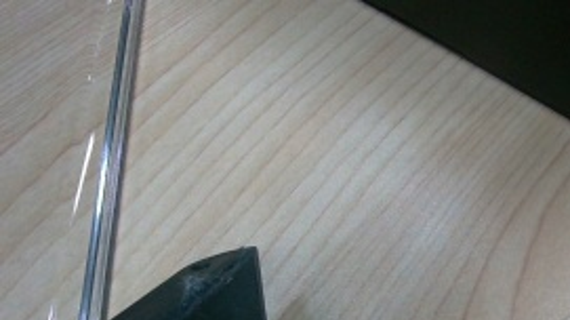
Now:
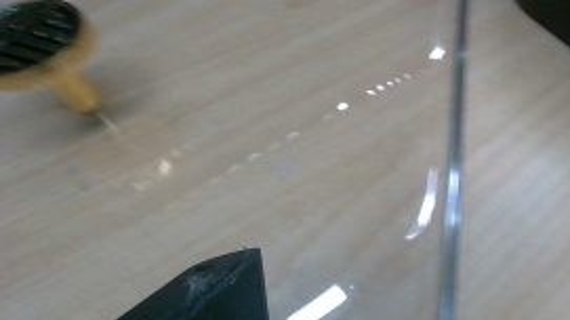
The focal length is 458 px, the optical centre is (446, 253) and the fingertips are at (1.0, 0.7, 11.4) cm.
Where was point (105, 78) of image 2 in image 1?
out of view
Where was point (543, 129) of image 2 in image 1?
[237, 43]
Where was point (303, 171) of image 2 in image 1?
out of view
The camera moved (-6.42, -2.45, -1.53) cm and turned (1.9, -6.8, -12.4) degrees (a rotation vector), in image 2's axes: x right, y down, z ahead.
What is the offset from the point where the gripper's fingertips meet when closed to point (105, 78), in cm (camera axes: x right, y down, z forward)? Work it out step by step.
Match in image 1: out of view, so can't triangulate
Depth ≈ 16.9 cm
Right of the camera = (x − centre x) × depth ÷ focal length = (105 − 446) × 16.9 ÷ 458 = -12.6 cm
Down from the camera = (y − centre y) × depth ÷ focal length = (78 − 253) × 16.9 ÷ 458 = -6.5 cm
Offset = (right, down, depth) − fingertips = (-12.6, -6.5, 16.9) − (1.0, 0.7, 11.4) = (-13.6, -7.2, 5.5) cm
Between the fingers? no
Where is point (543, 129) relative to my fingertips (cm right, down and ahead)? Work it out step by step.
Match in image 1: (237, 43)
Lens distortion: small
Corrected for the turn = (237, 43) rotated by (-1.9, 6.8, 12.4) degrees = (347, 37)
Shift in x = 347 − 543 = -196 px
Pixels from centre = 347 − 446 = -99 px
Depth = (focal length × move right − pixels from centre × move ahead) ÷ shift = (458 × (-6.42) − (-99) × (-1.53)) ÷ (-196) = (-2940.36 − 151.47) ÷ (-196) = -3091.83 ÷ (-196) = 15.8 cm
Right of the camera = (x − centre x) × depth ÷ focal length = (543 − 446) × 15.8 ÷ 458 = 3.3 cm
Down from the camera = (y − centre y) × depth ÷ focal length = (129 − 253) × 15.8 ÷ 458 = -4.3 cm
Offset = (right, down, depth) − fingertips = (3.3, -4.3, 15.8) − (1.0, 0.7, 11.4) = (2.3, -5.0, 4.4) cm
Between the fingers? no
